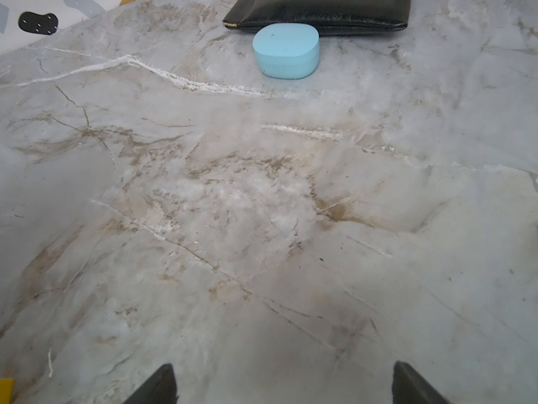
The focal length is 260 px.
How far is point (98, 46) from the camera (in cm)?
31.4
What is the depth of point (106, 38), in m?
0.318
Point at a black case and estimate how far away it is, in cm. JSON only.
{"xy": [335, 16], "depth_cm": 22.7}
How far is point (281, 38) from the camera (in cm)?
22.4
